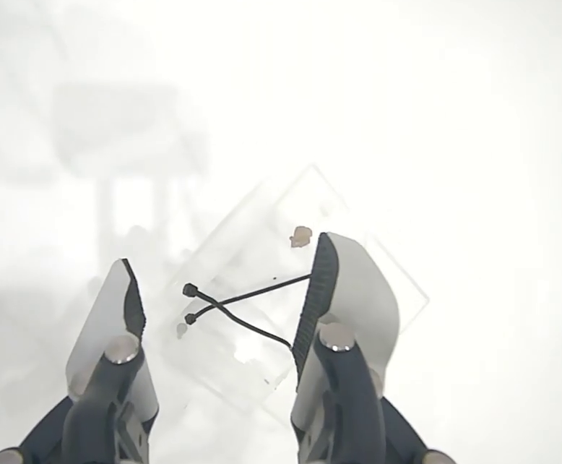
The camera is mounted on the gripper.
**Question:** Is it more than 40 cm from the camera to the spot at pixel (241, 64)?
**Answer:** no

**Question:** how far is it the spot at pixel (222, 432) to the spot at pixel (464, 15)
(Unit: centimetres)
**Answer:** 30.6 cm

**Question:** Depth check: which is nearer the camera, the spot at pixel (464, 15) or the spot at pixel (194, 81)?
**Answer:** the spot at pixel (194, 81)

